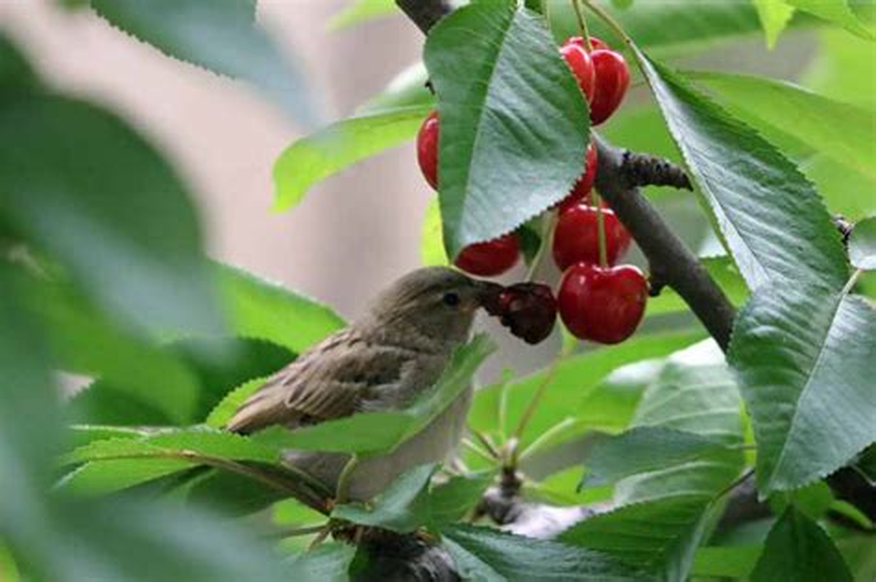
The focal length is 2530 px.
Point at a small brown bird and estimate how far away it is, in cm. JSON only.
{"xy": [377, 377], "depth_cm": 71.7}
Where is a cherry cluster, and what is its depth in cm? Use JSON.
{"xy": [573, 237], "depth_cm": 62.9}
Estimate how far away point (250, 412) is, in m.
0.69
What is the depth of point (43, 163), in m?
0.35
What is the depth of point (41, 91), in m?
0.36
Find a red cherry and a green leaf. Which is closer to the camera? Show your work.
Red cherry: at (603, 302), depth ≈ 60.9 cm
Green leaf: at (751, 191), depth ≈ 55.3 cm
Depths: 55.3 < 60.9
Closer: green leaf
